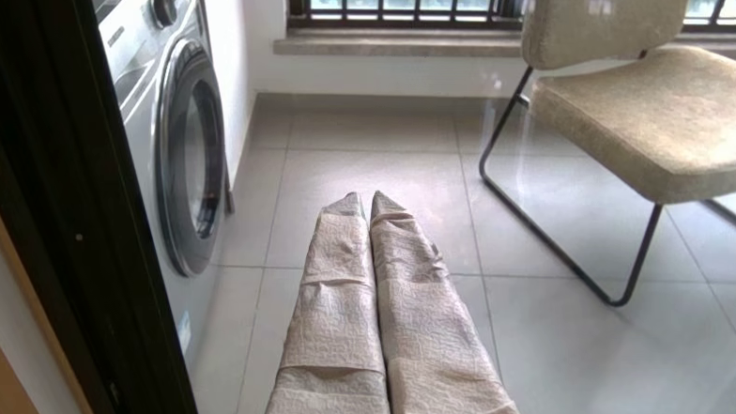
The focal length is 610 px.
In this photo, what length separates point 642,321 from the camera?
1517mm

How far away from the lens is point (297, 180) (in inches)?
73.75

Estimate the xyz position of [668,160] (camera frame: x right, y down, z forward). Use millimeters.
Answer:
(625, -94, 1348)

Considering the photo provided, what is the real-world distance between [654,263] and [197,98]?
124.0 centimetres

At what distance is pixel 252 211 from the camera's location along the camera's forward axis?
1.759 metres

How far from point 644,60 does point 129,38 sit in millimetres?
1415

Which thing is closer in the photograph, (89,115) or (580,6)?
(89,115)

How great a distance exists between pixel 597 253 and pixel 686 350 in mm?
331

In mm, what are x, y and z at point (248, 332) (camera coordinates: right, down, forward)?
(-288, 303, 1428)

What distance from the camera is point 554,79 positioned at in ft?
5.493

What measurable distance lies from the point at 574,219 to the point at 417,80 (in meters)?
0.712

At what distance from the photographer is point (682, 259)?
169.0cm

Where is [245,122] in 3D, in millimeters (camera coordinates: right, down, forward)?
(-403, -271, 1998)

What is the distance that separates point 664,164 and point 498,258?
48.2 cm

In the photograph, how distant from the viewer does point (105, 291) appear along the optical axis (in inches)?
28.72

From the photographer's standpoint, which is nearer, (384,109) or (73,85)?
(73,85)

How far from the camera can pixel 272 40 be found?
2.057 metres

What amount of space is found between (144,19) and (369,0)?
1.251m

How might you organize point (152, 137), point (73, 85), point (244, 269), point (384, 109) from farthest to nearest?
point (384, 109), point (244, 269), point (152, 137), point (73, 85)

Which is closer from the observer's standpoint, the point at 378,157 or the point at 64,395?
the point at 64,395

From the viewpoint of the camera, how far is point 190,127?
3.955ft

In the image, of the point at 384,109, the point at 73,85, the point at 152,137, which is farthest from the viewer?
the point at 384,109

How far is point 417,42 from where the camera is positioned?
2.053m
